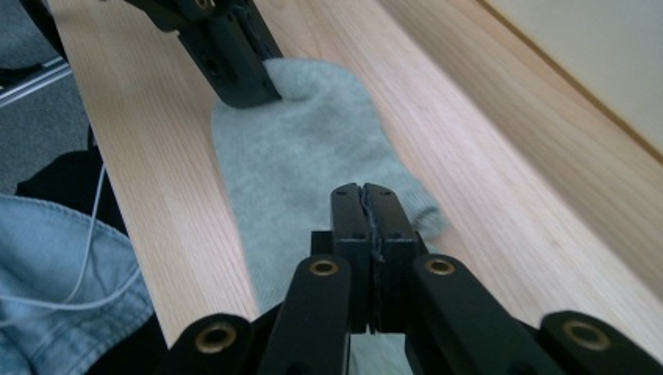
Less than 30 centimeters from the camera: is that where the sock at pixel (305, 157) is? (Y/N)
Y.
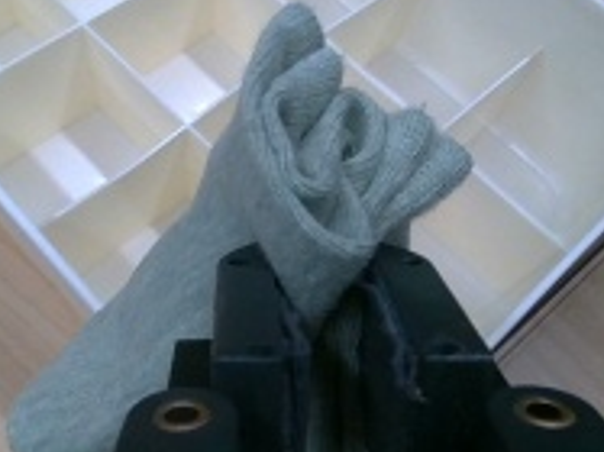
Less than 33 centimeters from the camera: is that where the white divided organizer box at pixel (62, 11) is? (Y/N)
Y.
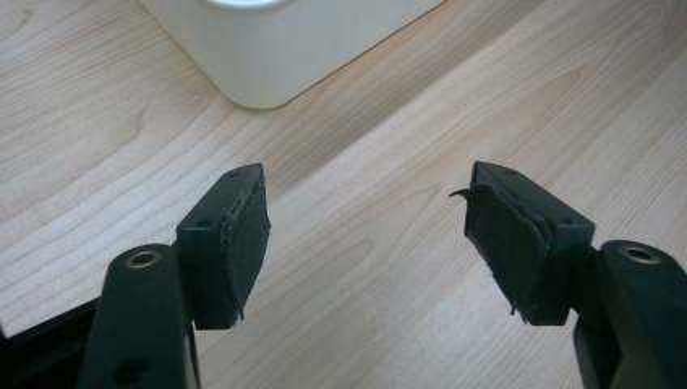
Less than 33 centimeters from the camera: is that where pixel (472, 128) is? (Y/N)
Y.
